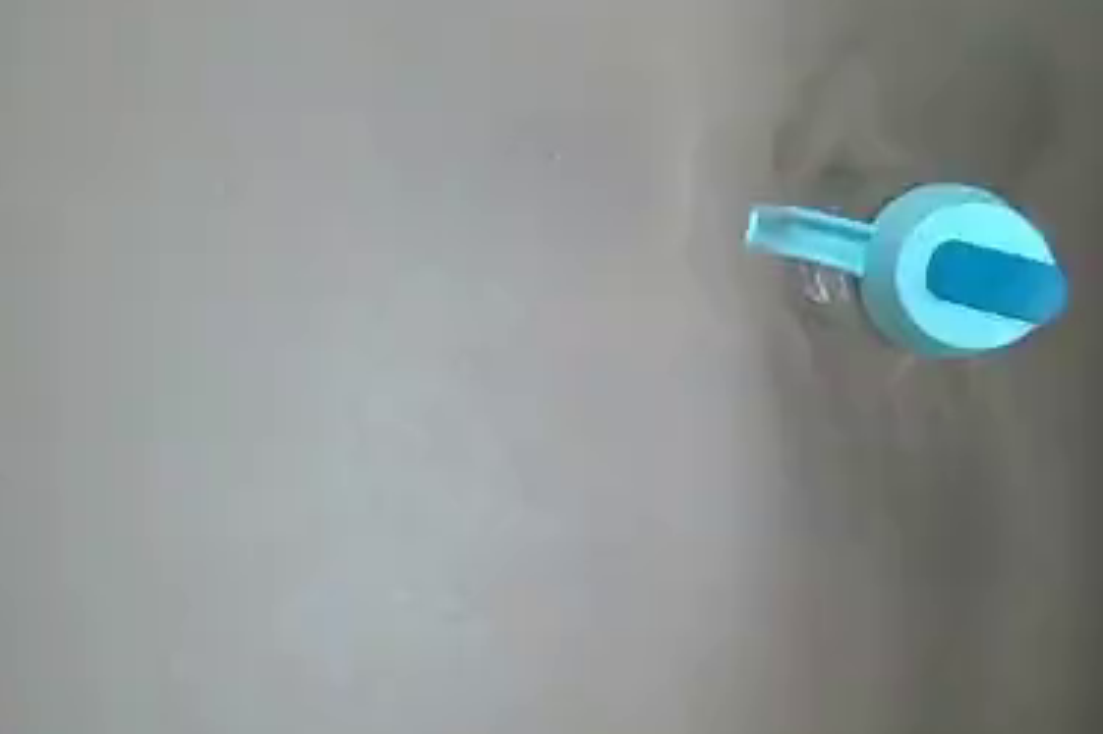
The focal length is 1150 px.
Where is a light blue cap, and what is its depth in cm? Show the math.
Pixel: (962, 278)
Endpoints: (898, 197), (919, 352)
Size in the image = √((919 - 898)² + (352 - 197)²) = 156 px
Physical size ≈ 5.9 cm
Distance = focal length × physical size / size in the image = 1150 × 5.9 / 156 = 43.5 cm
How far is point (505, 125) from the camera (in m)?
0.582
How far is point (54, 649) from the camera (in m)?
0.629
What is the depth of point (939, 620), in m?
0.649
